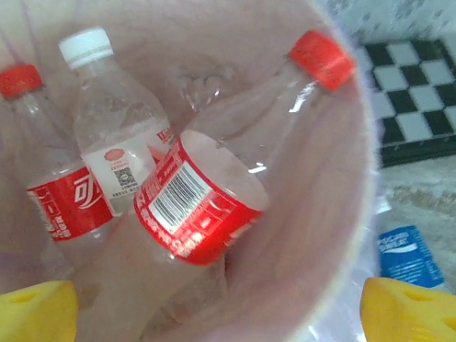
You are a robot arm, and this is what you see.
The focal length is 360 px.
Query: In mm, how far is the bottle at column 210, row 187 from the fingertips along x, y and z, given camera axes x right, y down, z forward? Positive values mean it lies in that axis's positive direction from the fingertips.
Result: (-2, -24, 83)
